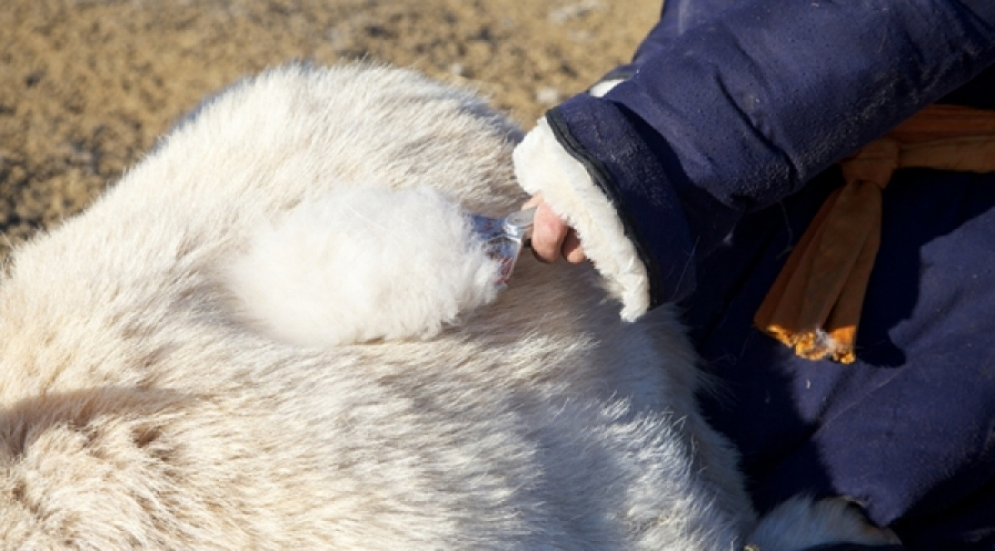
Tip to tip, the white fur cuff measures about 16 cm.
